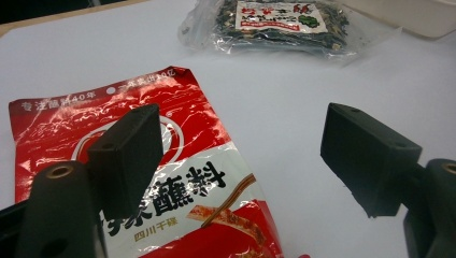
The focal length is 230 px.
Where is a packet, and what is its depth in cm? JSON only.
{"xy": [315, 27], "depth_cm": 30.7}
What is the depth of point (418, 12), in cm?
33.0
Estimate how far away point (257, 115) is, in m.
0.227
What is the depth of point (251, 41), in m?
0.292
